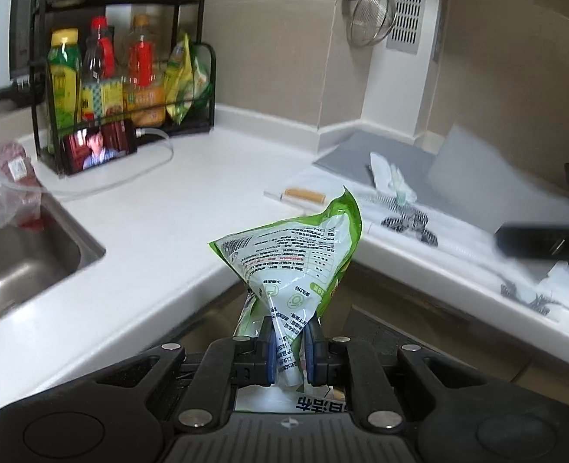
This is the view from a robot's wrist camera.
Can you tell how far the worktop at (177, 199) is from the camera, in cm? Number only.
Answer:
45.9
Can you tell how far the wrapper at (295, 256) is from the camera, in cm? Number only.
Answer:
16.2
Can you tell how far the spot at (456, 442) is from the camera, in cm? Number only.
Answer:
4.6
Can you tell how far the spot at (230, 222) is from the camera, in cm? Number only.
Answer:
41.7
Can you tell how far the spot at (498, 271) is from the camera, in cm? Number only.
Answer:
35.8
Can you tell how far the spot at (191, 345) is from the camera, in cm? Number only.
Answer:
35.7
